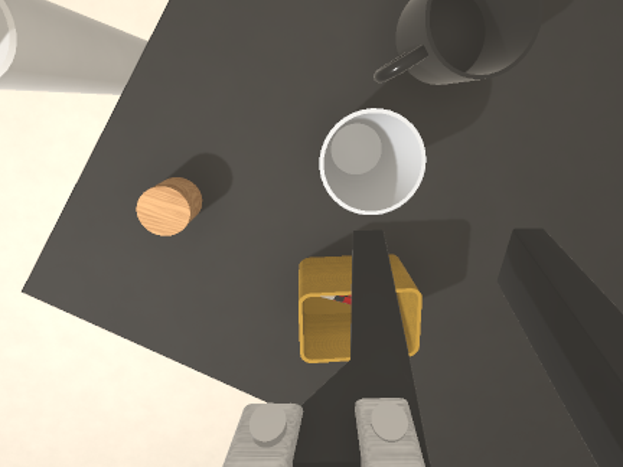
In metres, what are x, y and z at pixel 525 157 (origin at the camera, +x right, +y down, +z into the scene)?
(0.213, -0.076, 0.337)

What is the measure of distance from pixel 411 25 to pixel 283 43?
0.362ft

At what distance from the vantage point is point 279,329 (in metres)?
0.398

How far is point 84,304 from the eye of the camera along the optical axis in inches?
15.02

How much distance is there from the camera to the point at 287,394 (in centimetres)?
42.7

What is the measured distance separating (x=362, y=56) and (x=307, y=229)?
17.0 cm

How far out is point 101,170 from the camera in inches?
13.16

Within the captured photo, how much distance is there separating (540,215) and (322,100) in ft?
0.829

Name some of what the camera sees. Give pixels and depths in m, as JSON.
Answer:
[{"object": "bin", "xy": [335, 314], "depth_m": 0.388}, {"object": "cylinder", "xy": [169, 206], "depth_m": 0.308}, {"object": "cup", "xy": [372, 162], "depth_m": 0.332}]

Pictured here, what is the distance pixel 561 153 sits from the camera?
0.337 m

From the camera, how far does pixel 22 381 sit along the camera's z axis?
1.175 m

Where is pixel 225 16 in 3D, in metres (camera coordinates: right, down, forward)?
(-0.072, -0.184, 0.290)

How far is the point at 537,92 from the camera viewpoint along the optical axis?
1.035 feet

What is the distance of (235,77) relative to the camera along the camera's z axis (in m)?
0.307
